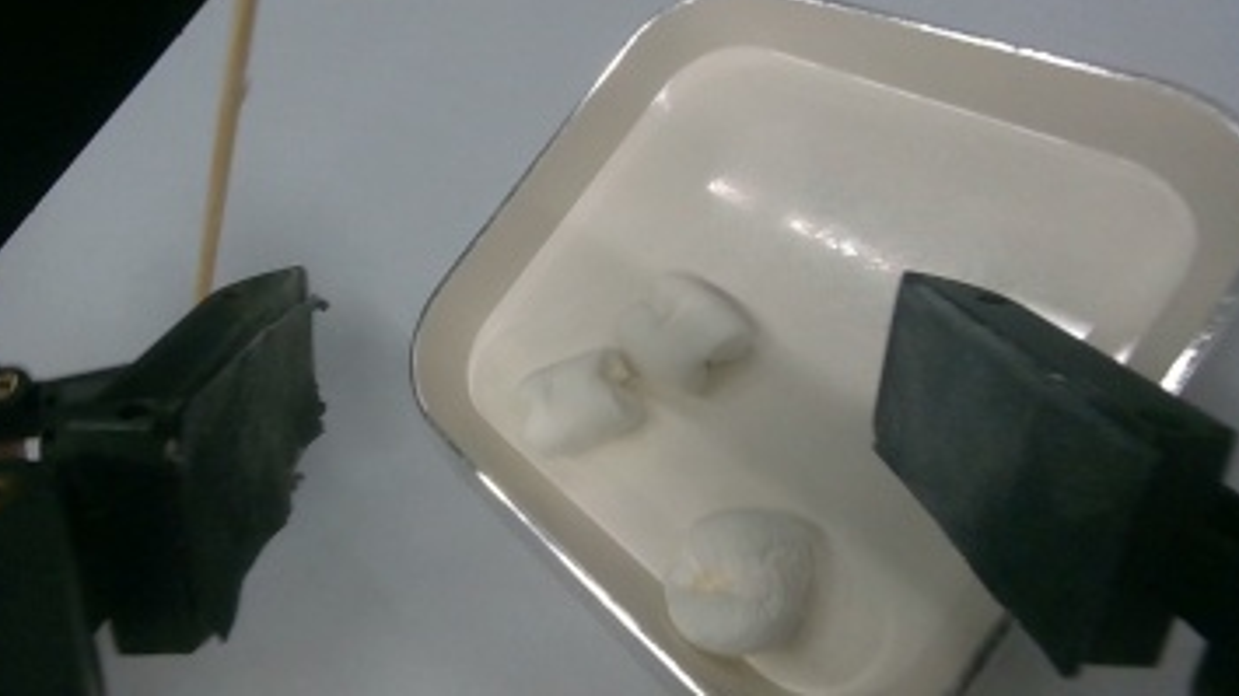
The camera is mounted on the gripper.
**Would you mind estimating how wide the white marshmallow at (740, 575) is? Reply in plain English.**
The real-world width of the white marshmallow at (740, 575) is close to 0.029 m.

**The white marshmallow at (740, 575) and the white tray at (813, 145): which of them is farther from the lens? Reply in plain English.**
Of the white marshmallow at (740, 575) and the white tray at (813, 145), the one sitting further away is the white tray.

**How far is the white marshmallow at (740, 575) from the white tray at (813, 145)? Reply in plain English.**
A string stretched from the white marshmallow at (740, 575) to the white tray at (813, 145) would measure 0.110 m.

